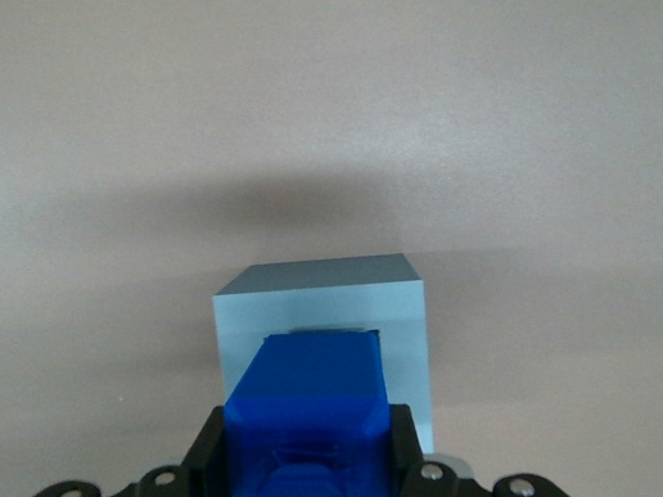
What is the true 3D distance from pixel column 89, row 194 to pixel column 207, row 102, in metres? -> 0.089 m
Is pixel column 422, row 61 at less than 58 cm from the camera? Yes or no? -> Yes
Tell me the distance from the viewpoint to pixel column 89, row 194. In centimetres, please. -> 29.3 cm
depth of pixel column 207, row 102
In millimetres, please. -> 283 mm
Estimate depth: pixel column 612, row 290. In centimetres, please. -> 28.9 cm
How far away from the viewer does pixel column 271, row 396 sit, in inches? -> 5.7 in
